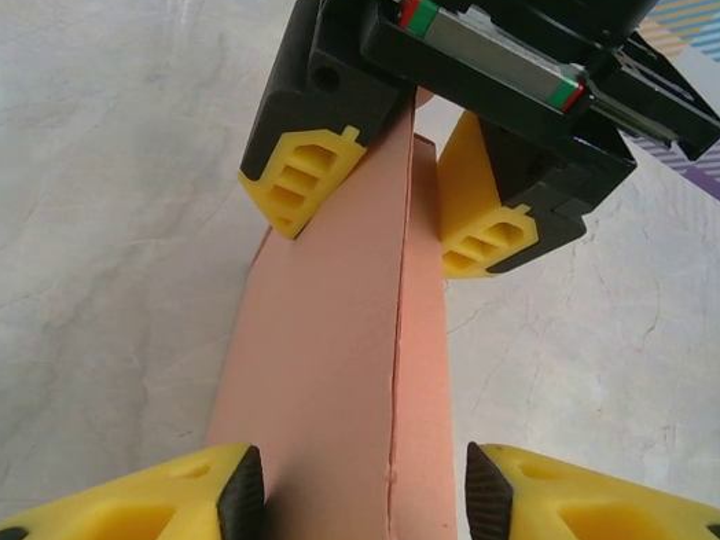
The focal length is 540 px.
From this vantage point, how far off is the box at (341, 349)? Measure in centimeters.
The camera is separated from the box at (341, 349) by 10.3 cm.
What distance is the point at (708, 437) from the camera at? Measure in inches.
From the lens, the point at (708, 437) is about 11.9 in away.
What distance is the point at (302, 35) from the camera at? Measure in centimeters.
In camera coordinates, the point at (302, 35) has a depth of 13.4 cm.
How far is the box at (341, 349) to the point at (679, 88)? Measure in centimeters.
The box at (341, 349) and the point at (679, 88) sit about 9.6 cm from each other.
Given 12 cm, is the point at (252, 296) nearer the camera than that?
nope
